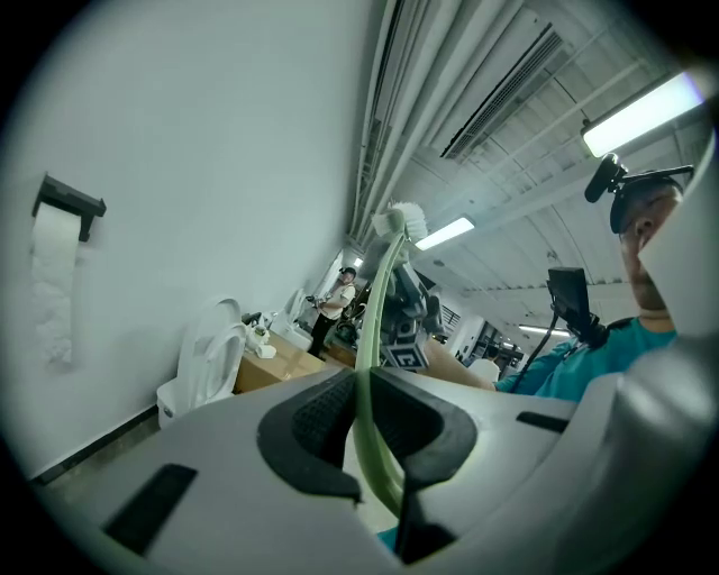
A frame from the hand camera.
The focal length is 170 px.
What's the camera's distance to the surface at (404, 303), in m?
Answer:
0.27 m.
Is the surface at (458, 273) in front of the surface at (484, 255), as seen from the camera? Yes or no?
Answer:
No.
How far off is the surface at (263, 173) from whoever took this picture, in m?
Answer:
0.67 m.
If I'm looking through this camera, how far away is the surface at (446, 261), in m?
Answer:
2.99 m.
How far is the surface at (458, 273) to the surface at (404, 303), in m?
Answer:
3.42 m.
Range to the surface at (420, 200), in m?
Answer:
2.07 m.
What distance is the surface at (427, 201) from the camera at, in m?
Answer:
2.02 m.
